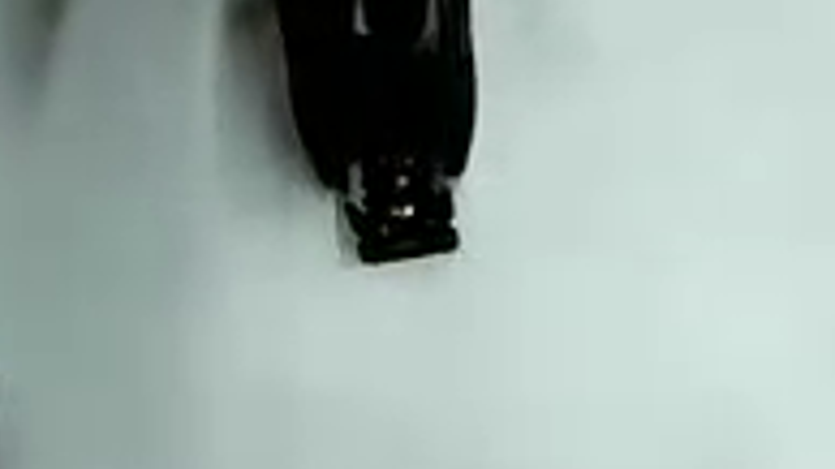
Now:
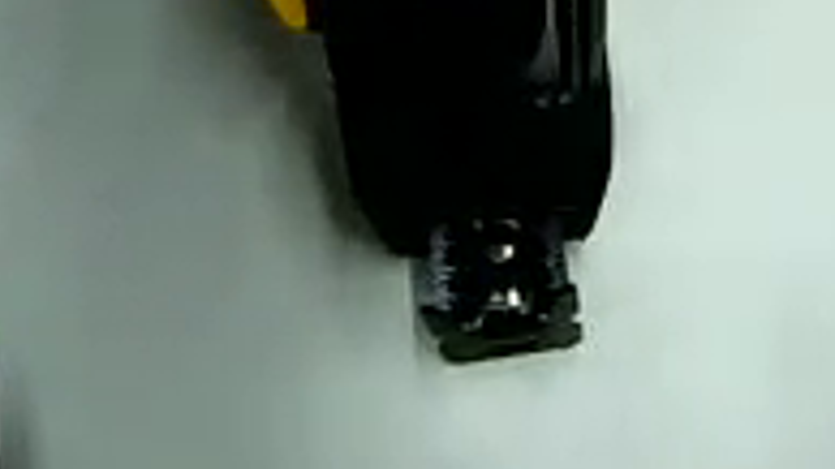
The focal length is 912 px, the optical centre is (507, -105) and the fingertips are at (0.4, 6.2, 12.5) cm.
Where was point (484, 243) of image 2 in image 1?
[387, 173]
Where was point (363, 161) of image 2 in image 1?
[304, 120]
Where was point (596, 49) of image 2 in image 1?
[463, 34]
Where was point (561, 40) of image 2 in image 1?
[439, 25]
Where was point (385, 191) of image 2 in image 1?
[320, 141]
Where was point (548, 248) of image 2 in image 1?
[433, 177]
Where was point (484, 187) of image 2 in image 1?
[391, 134]
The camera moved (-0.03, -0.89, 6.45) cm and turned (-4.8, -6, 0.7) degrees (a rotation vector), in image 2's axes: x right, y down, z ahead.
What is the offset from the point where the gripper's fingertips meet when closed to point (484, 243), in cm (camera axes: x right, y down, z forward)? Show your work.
Match in image 1: (387, 173)
Lens distortion: large, but it mostly cancels out here
With the camera's turn undone = (387, 173) rotated by (4.8, 6, -0.7) degrees = (488, 90)
Shift in y = 90 - 243 = -153 px
Pixels from centre = 90 - (-105) = 195 px
Depth = (focal length * move down - pixels from centre * move ahead) / shift = (912 * (-0.89) - 195 * 6.45) / (-153) = (-811.68 - 1257.75) / (-153) = -2069.43 / (-153) = 13.5 cm
Right of the camera: about -0.4 cm
Down from the camera: about 5.4 cm
Offset = (right, down, depth) - fingertips = (-0.4, 5.4, 13.5) - (0.4, 6.2, 12.5) = (-0.8, -0.8, 1.0) cm
Would closing now pinch that exact spot? maybe
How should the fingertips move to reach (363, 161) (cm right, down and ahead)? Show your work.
Match in image 1: (304, 120)
Lens distortion: small
With the camera's turn undone = (304, 120) rotated by (4.8, 6, -0.7) degrees = (407, 39)
Shift in y = 39 - 161 = -122 px
Pixels from centre = 39 - (-105) = 144 px
Depth = (focal length * move down - pixels from centre * move ahead) / shift = (912 * (-0.89) - 144 * 6.45) / (-122) = (-811.68 - 928.8) / (-122) = -1740.48 / (-122) = 14.3 cm
Right of the camera = (x - centre x) * depth / focal length = (363 - 507) * 14.3 / 912 = -2.3 cm
Down from the camera = (y - centre y) * depth / focal length = (161 - (-105)) * 14.3 / 912 = 4.2 cm
Offset = (right, down, depth) - fingertips = (-2.3, 4.2, 14.3) - (0.4, 6.2, 12.5) = (-2.7, -2.0, 1.8) cm
Would closing now pinch that exact spot? no
